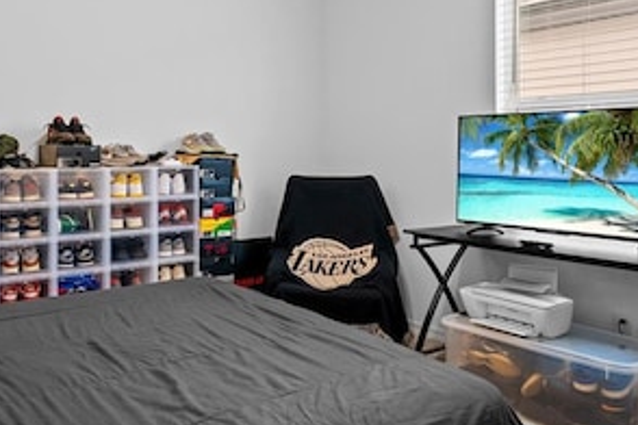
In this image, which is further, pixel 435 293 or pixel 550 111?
pixel 435 293

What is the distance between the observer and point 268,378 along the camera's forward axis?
1635 mm

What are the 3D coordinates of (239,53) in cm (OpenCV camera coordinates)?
(-54, -108, 398)

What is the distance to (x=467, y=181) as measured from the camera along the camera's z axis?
3327 millimetres

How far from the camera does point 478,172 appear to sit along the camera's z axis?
3263mm

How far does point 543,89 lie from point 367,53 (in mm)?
1194

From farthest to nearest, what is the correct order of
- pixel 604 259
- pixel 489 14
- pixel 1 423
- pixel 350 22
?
pixel 350 22 → pixel 489 14 → pixel 604 259 → pixel 1 423

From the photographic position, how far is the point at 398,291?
3729 millimetres

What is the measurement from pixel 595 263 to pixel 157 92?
242cm

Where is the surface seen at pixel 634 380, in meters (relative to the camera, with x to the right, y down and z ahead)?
(1.16, 0.61, 2.72)

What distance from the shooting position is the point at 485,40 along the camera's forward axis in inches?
139

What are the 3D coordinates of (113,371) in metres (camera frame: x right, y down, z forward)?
(-0.55, 0.42, 1.63)

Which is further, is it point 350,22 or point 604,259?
point 350,22

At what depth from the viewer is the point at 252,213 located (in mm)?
4168

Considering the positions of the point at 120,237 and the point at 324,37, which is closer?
the point at 120,237

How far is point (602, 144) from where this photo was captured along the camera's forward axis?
2.81m

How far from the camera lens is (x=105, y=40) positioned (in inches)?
130

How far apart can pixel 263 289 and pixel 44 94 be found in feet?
5.71

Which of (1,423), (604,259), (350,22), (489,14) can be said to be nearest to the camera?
(1,423)

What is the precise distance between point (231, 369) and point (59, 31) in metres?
2.36

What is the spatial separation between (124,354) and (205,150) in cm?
208

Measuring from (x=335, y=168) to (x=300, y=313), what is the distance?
7.79 feet

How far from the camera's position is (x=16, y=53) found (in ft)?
9.77
